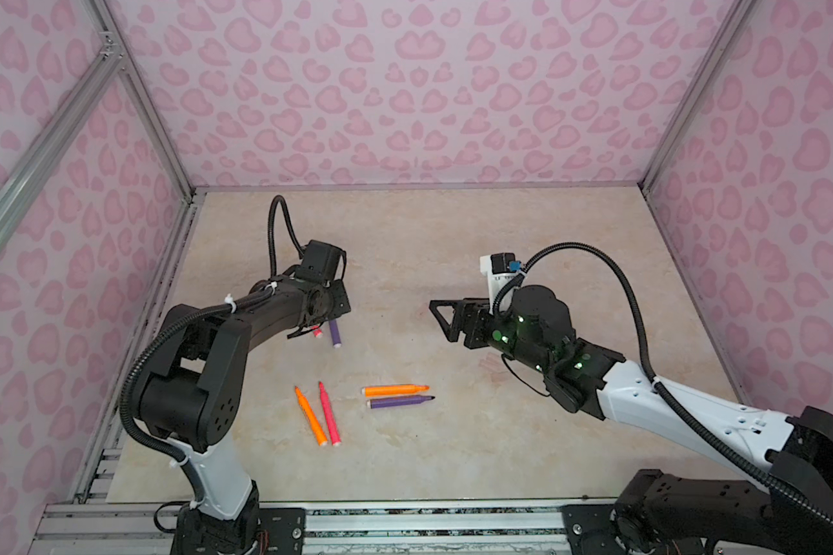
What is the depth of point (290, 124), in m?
1.124
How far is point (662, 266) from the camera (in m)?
1.074
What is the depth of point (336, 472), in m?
0.815
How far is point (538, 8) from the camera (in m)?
0.929
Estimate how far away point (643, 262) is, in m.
1.090
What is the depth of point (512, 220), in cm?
117.0
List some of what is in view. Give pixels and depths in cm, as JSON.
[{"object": "purple highlighter pen", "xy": [375, 403], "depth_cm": 87.8}, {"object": "aluminium base rail", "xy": [506, 535], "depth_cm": 75.7}, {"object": "pink highlighter pen", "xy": [326, 405], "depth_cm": 87.4}, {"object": "diagonal aluminium frame bar", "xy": [48, 143], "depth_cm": 75.2}]
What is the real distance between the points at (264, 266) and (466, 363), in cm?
49.2
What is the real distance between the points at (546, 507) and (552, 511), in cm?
1.2
